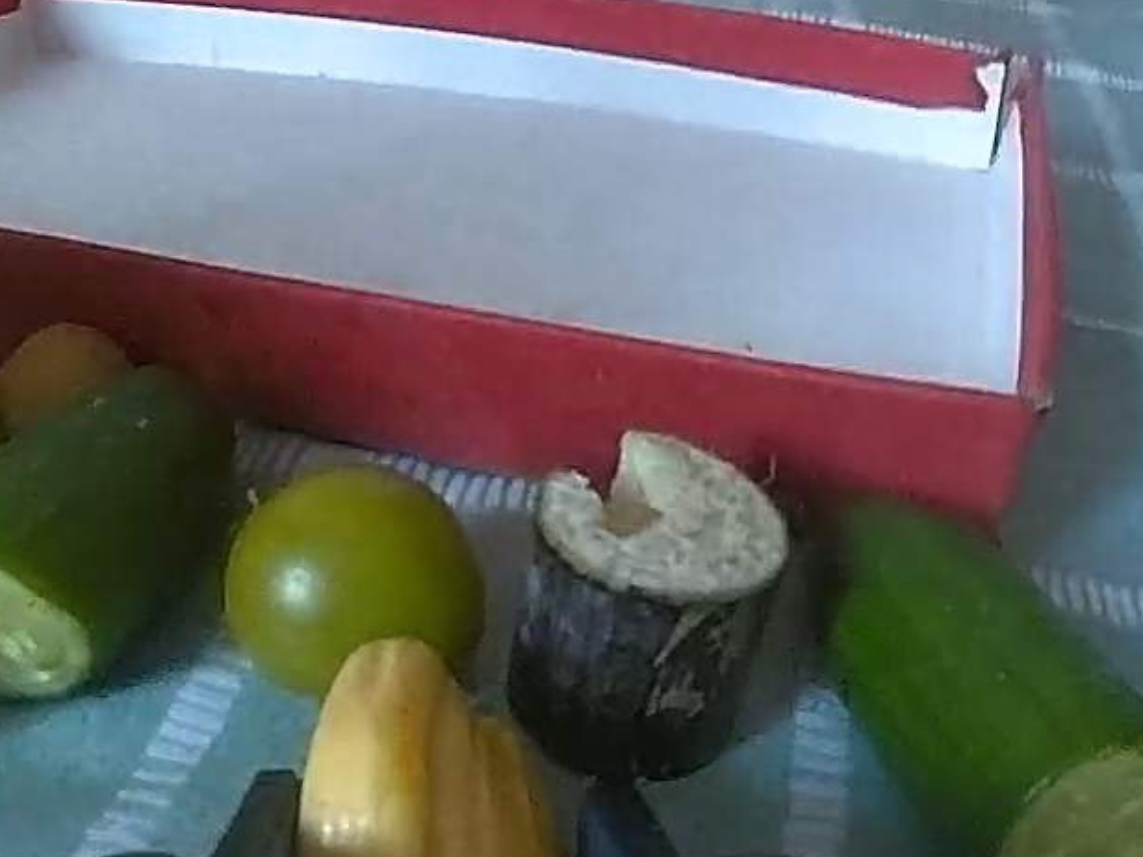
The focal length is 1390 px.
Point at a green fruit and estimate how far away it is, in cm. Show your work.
Location: (344, 559)
Edges: (225, 601), (473, 554)
Size in the image = √((473 − 225)² + (601 − 554)²) = 252 px
Physical size ≈ 3.5 cm
Depth = focal length × physical size ÷ size in the image = 1390 × 3.5 ÷ 252 = 19.3 cm
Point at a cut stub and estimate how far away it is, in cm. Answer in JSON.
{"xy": [652, 585], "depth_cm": 17.2}
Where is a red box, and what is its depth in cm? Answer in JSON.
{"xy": [425, 216], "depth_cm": 33.0}
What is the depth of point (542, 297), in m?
0.30
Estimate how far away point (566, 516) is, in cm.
18.3
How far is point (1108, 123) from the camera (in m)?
0.42
